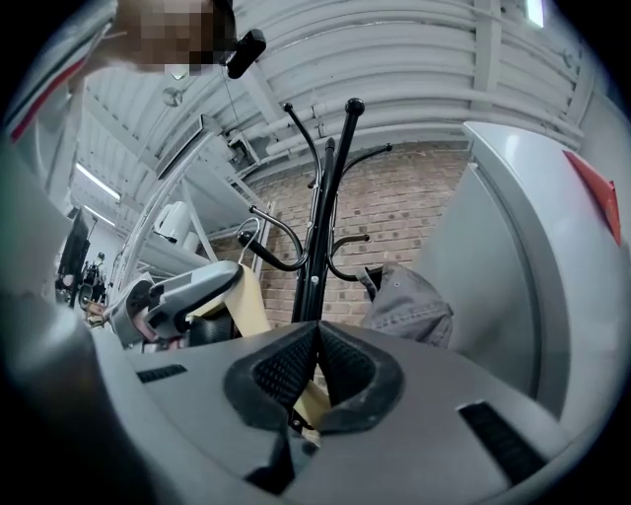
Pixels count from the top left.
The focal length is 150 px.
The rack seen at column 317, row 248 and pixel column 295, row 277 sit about 0.625 meters from each other.
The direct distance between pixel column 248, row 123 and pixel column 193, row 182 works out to 1.074 meters.
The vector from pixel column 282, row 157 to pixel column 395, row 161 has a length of 1.147 meters.
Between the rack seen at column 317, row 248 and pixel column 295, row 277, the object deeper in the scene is pixel column 295, row 277.
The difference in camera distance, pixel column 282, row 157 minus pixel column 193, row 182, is 0.773 meters.
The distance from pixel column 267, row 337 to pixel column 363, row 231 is 0.801 meters.
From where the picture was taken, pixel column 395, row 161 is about 0.936 meters away.
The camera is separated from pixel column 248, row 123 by 1.216 meters.
